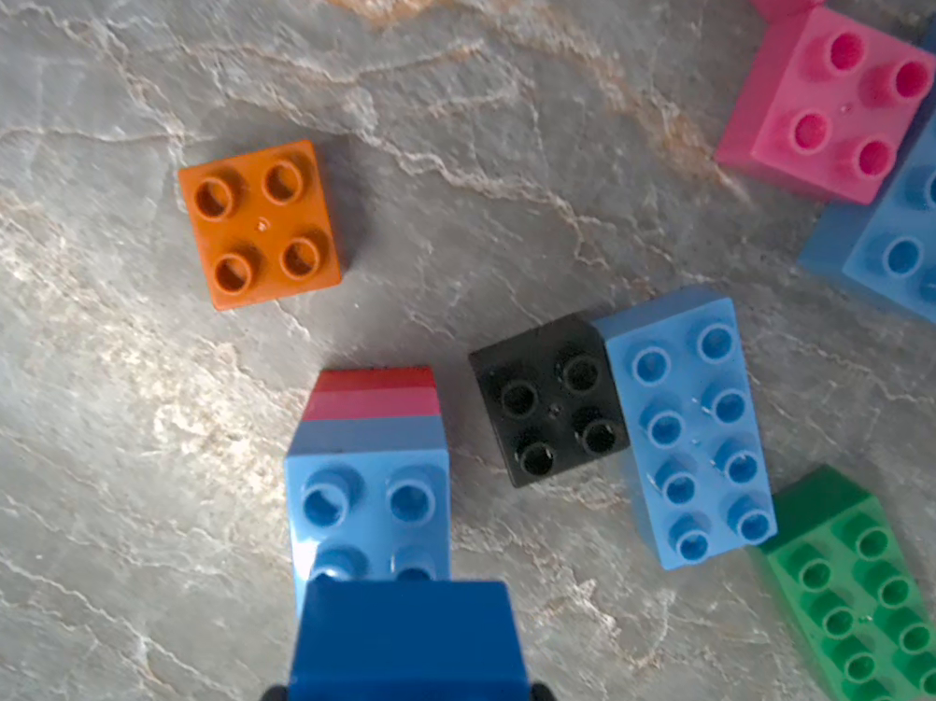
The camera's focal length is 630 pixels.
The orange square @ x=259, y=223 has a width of 1.2 in.
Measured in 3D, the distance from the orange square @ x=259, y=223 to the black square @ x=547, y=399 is 3.2 in.
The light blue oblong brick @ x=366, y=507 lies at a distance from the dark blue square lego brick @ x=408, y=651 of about 1.5 in.
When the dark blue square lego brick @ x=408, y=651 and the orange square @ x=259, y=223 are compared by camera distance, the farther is the orange square.
